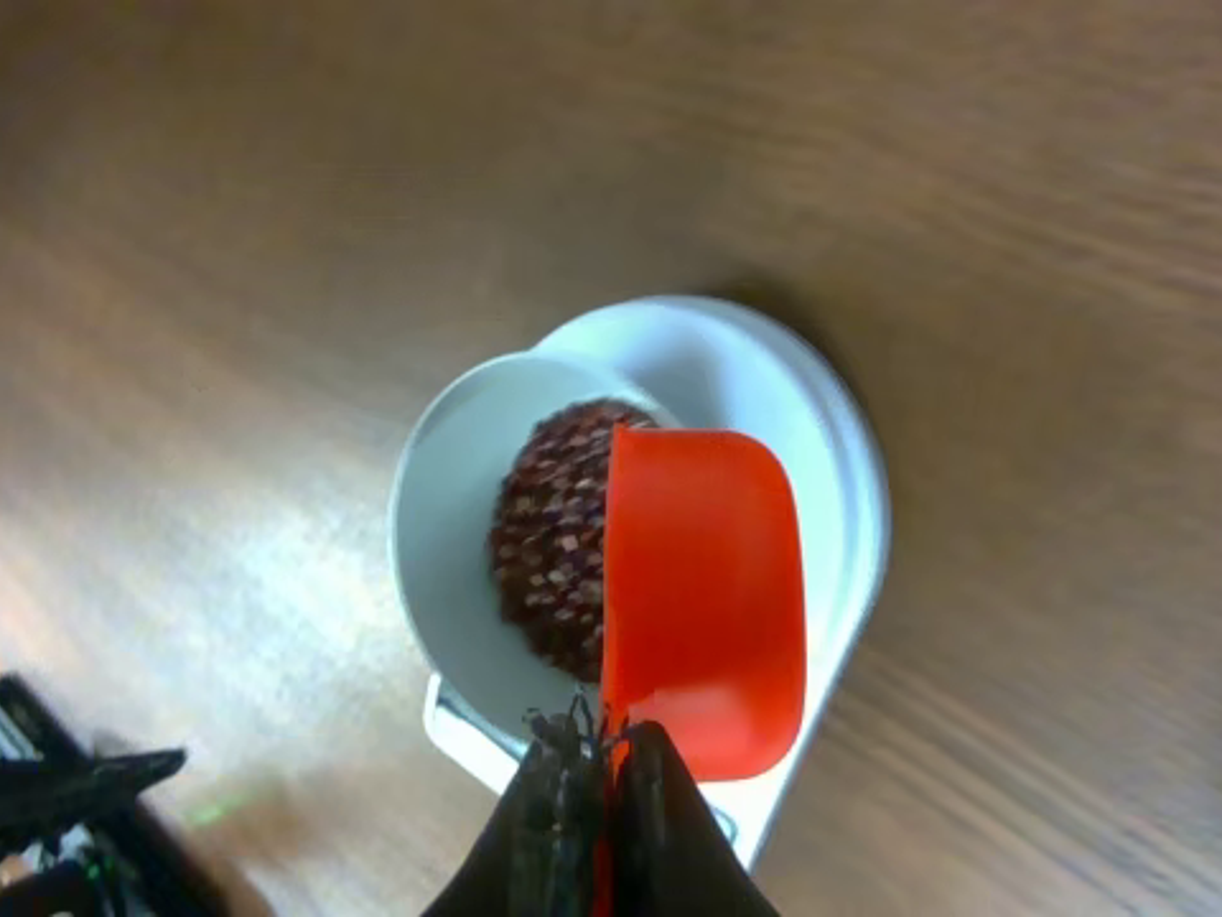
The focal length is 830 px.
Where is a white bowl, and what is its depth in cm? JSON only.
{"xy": [474, 429], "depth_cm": 28.0}
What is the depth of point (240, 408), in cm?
45.2
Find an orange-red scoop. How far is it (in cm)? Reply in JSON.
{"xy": [706, 571], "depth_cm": 10.9}
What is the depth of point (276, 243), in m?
0.429
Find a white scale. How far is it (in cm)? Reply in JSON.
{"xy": [716, 360], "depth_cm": 26.3}
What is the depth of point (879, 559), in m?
0.265
